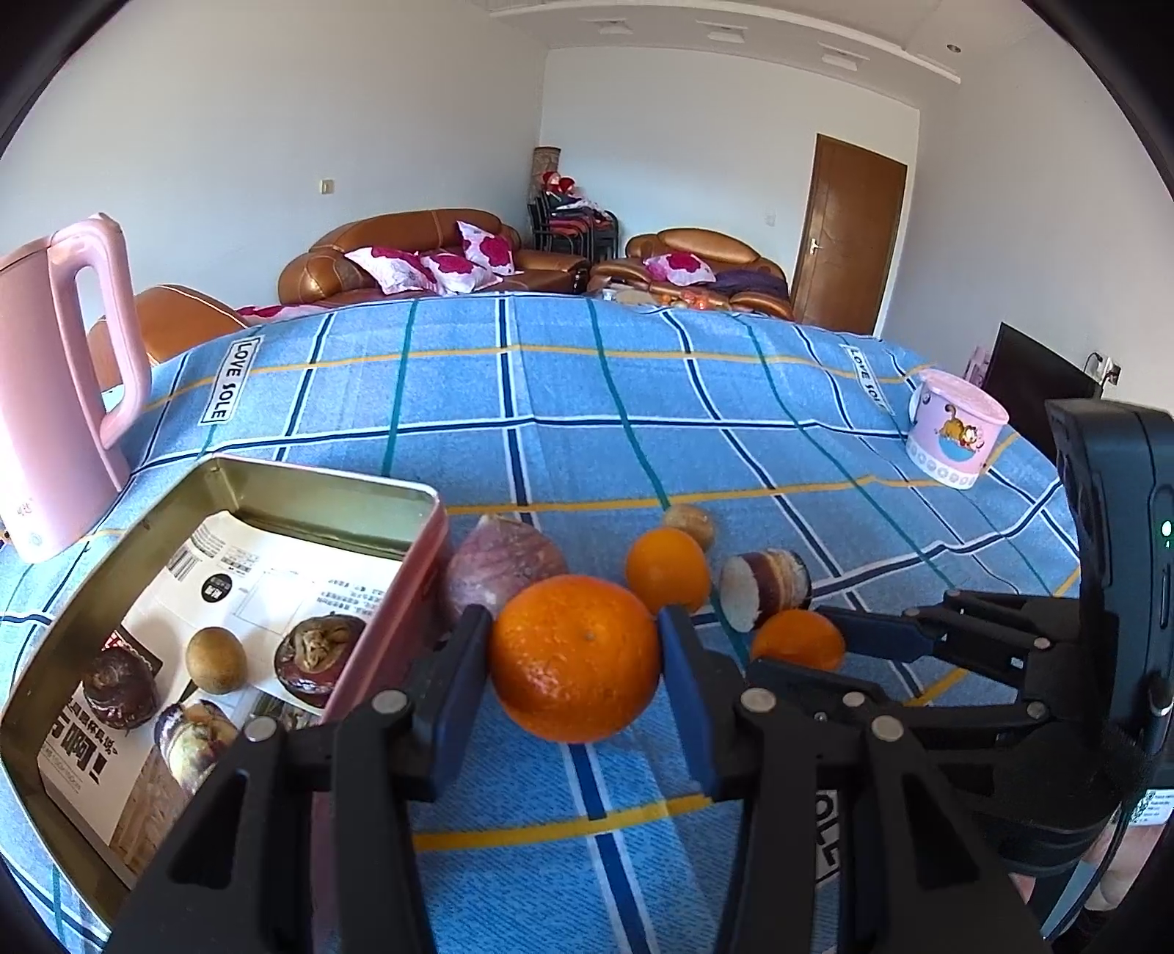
**Question:** Would the small brown fruit at (218,664) have to shift left in the image to move horizontally toward the large orange at (577,643)?
**Answer:** No

**Question:** If this photo were flipped vertically, which side would the small brown fruit at (218,664) be on, right or left?
**Answer:** Left

